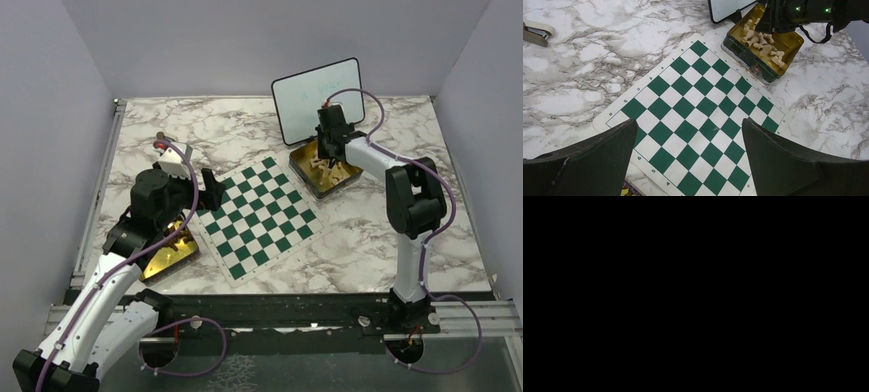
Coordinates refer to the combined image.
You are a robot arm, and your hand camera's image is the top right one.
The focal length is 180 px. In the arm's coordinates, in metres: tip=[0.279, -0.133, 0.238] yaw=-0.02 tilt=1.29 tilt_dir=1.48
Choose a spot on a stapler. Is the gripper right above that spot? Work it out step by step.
Stapler: pixel (537, 30)
Going straight down, the gripper lands at: (667, 153)
Offset right in the picture: about -0.271 m
Offset up in the picture: about 0.223 m
Picture right, in the arm's axes = (cos(yaw), sin(yaw)) = (cos(-0.02), sin(-0.02)) = (1.000, -0.020)
Picture up, in the arm's axes = (-sin(yaw), cos(yaw)) = (0.020, 1.000)
Move = offset right * picture right + offset up * picture up = -0.271 * (1.000, -0.020) + 0.223 * (0.020, 1.000) = (-0.267, 0.228) m
Goal = tip + move = (0.279, -0.133) + (-0.267, 0.228) = (0.012, 0.095) m
Distance to move = sqrt((-0.267)^2 + 0.228^2) = 0.351 m
Lined up (within 0.02 m)? 0.351 >= 0.02, so no
